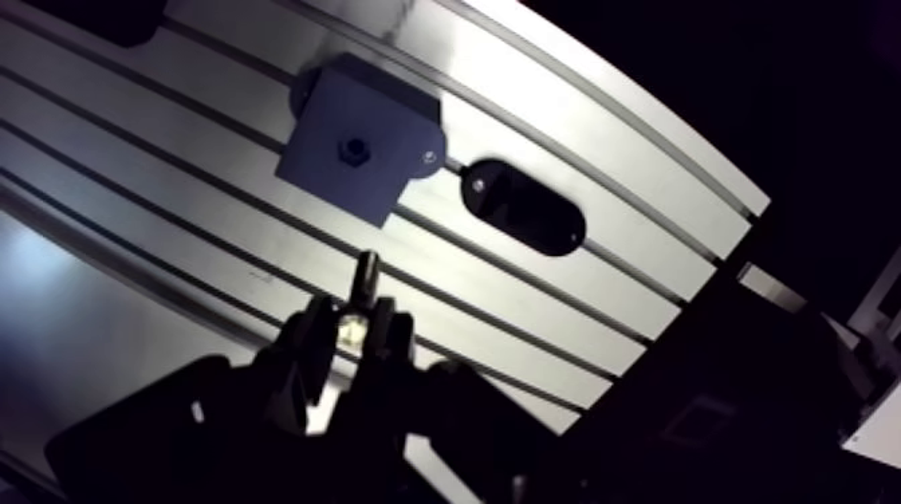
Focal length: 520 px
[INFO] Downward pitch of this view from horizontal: 61°
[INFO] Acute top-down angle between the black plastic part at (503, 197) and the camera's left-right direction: 31°
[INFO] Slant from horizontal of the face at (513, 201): 15°
